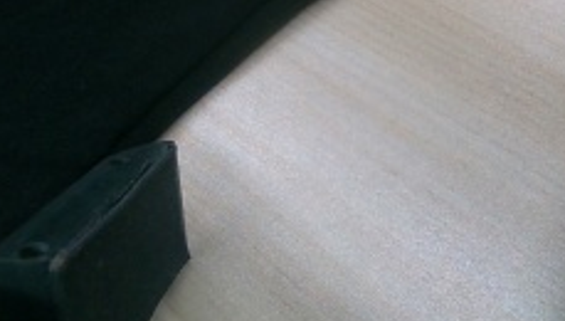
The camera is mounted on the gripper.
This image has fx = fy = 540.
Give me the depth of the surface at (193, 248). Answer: Measured from the camera, the surface at (193, 248) is 0.116 m away.
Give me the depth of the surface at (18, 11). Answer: The surface at (18, 11) is at a depth of 0.146 m.
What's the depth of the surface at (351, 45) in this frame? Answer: In this image, the depth of the surface at (351, 45) is roughly 0.130 m.
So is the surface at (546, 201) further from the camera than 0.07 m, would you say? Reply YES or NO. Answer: YES
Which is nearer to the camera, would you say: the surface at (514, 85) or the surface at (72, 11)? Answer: Comparing how far the surface at (514, 85) and the surface at (72, 11) are from the camera, the nearer is the surface at (514, 85).
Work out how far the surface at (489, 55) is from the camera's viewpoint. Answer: The range from the camera to the surface at (489, 55) is 0.124 m.
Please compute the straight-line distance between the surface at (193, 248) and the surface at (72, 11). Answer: The vector from the surface at (193, 248) to the surface at (72, 11) has a length of 0.072 m.
